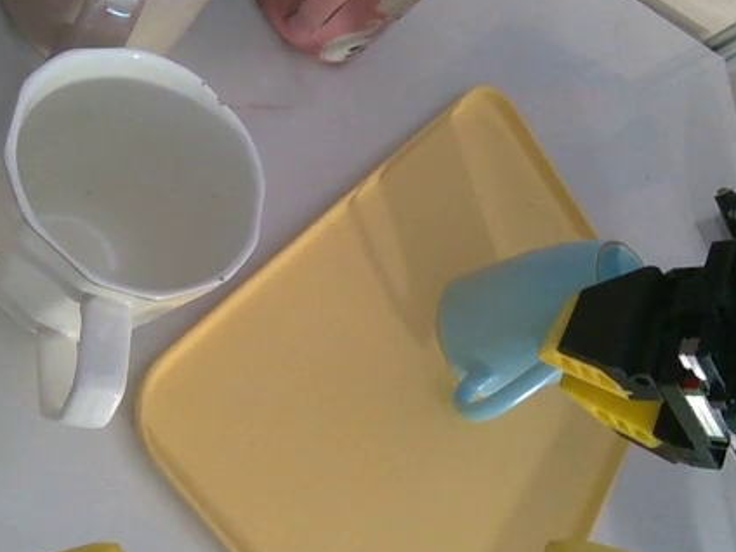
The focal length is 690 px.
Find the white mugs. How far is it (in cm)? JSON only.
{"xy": [124, 193], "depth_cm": 28.0}
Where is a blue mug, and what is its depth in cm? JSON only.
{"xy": [523, 315], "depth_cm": 36.5}
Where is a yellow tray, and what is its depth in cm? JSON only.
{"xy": [323, 481], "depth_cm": 34.9}
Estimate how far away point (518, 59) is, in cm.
55.7
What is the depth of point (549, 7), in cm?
60.8
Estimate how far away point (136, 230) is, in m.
0.295
